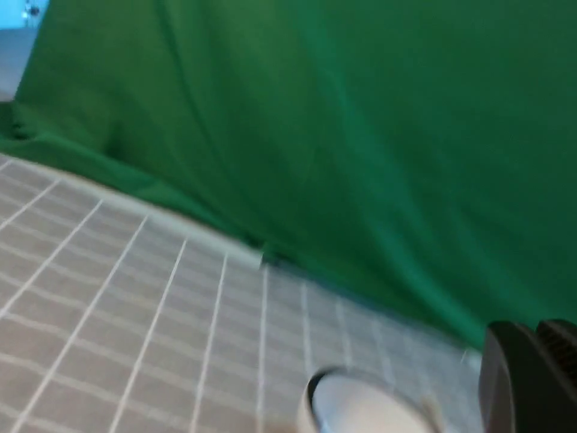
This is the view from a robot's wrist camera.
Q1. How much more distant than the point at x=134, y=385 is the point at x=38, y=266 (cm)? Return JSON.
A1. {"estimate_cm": 6.7}

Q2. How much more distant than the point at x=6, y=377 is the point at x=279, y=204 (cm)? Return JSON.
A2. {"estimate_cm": 33.1}

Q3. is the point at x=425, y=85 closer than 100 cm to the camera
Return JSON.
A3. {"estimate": true}

